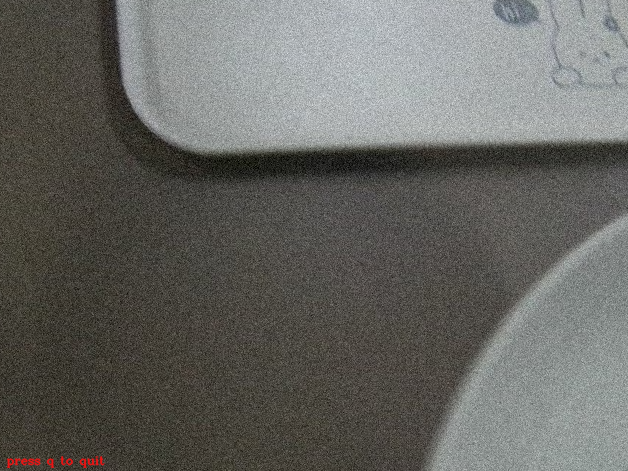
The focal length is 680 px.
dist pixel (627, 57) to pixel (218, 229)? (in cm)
~25 cm
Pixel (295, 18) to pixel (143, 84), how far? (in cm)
~8 cm
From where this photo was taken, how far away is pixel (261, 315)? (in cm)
~28 cm
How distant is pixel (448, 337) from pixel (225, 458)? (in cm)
~11 cm
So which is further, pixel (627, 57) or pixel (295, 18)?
pixel (627, 57)
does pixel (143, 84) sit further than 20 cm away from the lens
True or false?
true
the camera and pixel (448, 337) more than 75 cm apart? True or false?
false
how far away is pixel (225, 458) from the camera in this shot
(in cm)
~26 cm
